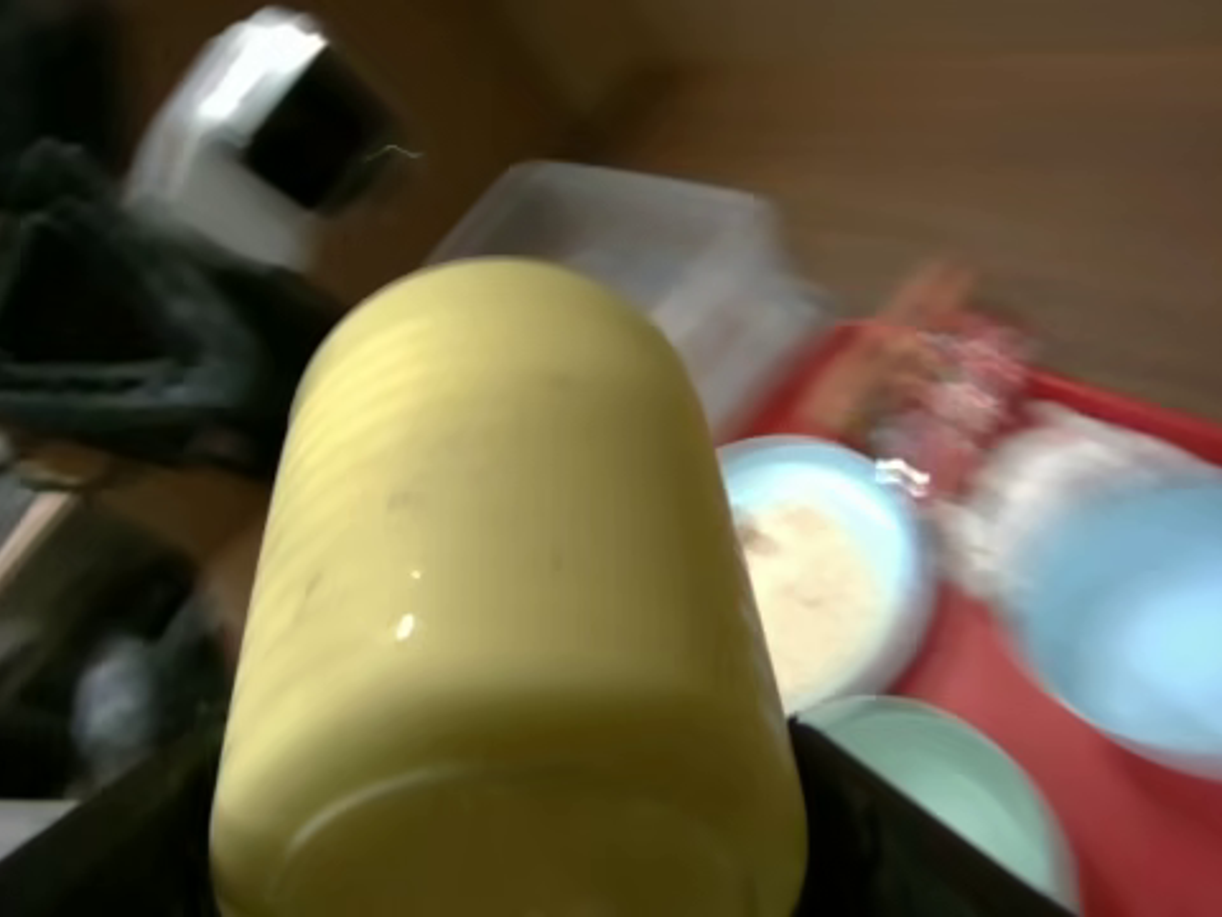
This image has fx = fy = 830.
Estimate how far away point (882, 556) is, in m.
0.440
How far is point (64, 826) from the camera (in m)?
0.066
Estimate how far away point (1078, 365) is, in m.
0.446
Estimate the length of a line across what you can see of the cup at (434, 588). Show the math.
Actual size ~ 5.5 cm
Endpoints: (255, 588), (747, 588)
Size in pixels = 747 - 255 = 492 px
